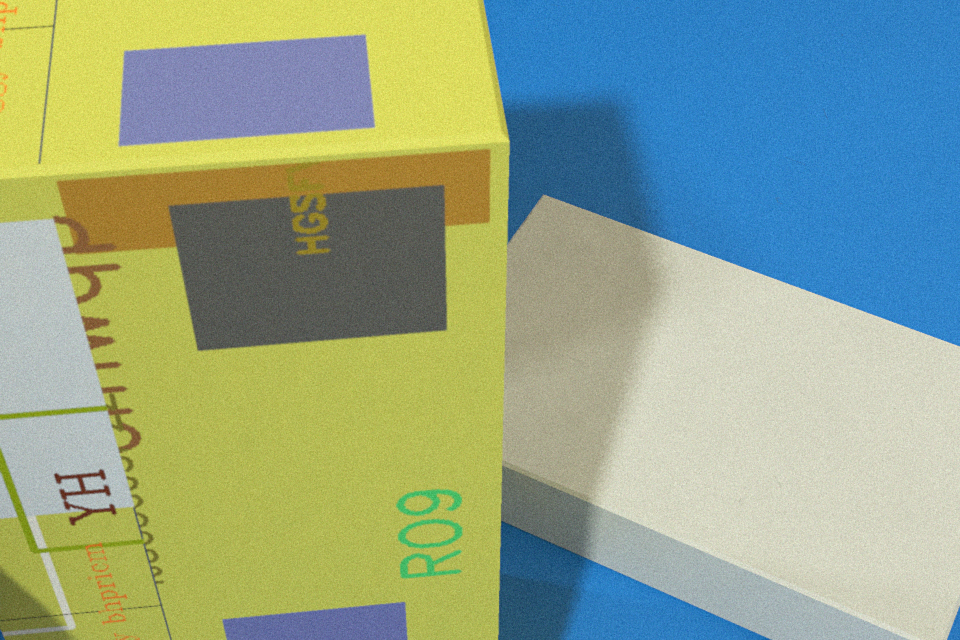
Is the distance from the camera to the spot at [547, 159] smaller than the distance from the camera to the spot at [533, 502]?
Nope
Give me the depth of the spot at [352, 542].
That's 22.4 cm.
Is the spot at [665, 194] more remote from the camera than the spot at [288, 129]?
Yep
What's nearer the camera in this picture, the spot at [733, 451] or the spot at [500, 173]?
Going with the spot at [500, 173].
